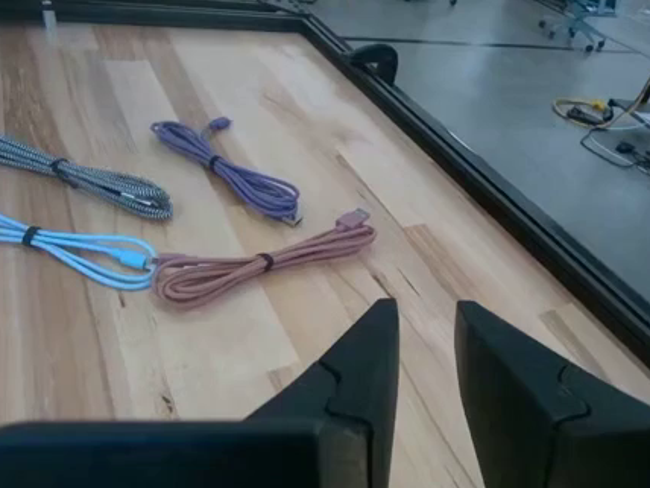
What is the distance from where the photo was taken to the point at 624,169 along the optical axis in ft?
8.377

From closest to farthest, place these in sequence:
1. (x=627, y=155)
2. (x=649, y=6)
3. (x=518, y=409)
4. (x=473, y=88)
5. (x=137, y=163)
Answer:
(x=518, y=409)
(x=137, y=163)
(x=627, y=155)
(x=473, y=88)
(x=649, y=6)

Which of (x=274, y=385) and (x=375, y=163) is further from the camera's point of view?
(x=375, y=163)

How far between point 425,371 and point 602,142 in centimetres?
296.3

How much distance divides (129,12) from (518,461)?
69.2 cm

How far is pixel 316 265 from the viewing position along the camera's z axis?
36.0 centimetres

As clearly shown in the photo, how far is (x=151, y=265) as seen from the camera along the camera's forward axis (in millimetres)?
335

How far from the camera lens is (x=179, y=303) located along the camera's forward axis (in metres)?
0.310

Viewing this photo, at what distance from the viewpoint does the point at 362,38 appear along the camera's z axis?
3.302 m

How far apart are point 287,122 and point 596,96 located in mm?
3473

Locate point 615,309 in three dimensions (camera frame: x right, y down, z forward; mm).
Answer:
(217, 49, 351)

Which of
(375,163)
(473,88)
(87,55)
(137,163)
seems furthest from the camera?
(473,88)

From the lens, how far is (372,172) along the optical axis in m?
0.467

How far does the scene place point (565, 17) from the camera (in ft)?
14.668

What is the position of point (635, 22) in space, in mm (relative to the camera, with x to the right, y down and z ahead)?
(2866, -2054, 4262)

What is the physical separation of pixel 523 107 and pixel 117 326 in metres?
3.092

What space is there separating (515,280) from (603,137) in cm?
291.6

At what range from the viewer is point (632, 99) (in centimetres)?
323.4

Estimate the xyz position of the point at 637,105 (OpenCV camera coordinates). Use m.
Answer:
(1.987, -0.882, 2.952)

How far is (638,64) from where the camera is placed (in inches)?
150.25

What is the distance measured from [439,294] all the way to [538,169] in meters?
2.285

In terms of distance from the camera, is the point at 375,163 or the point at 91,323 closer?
the point at 91,323

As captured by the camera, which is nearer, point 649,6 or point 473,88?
point 473,88
